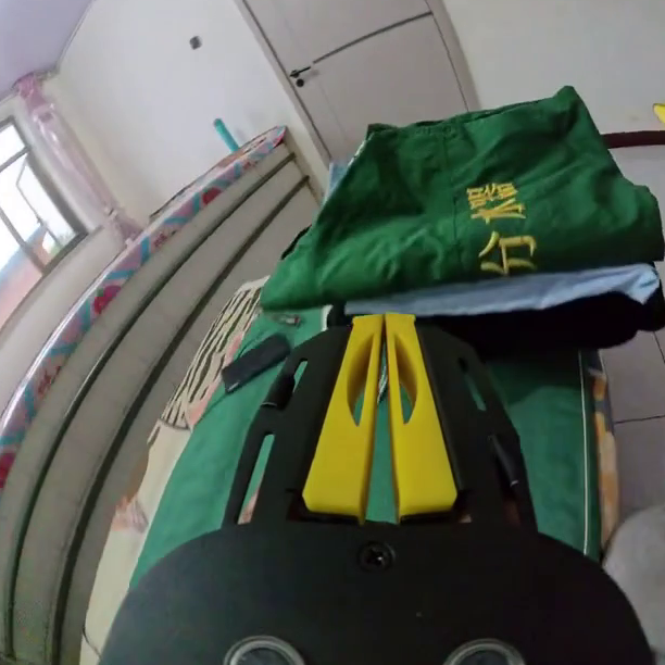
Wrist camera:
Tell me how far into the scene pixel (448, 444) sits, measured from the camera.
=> Roughly 7.1 centimeters.
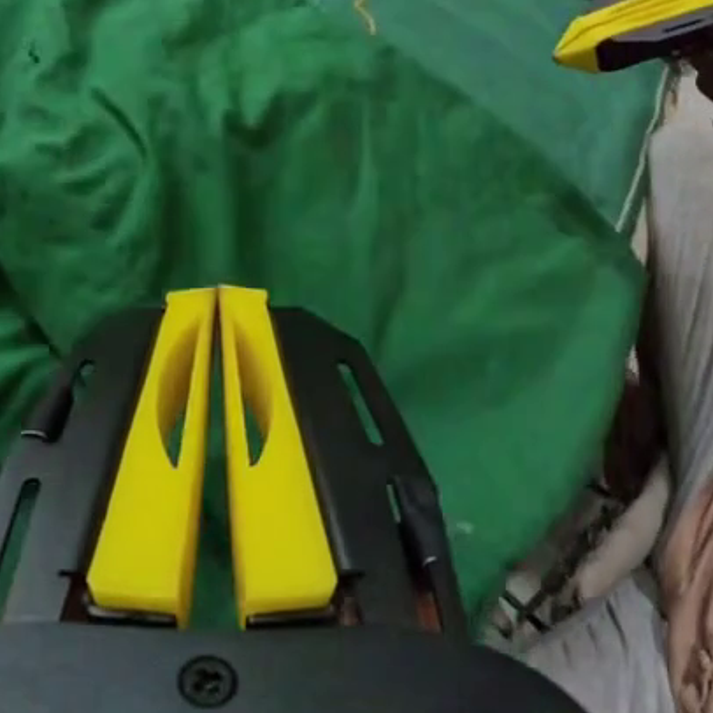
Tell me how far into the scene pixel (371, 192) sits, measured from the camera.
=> Roughly 32.6 centimeters.
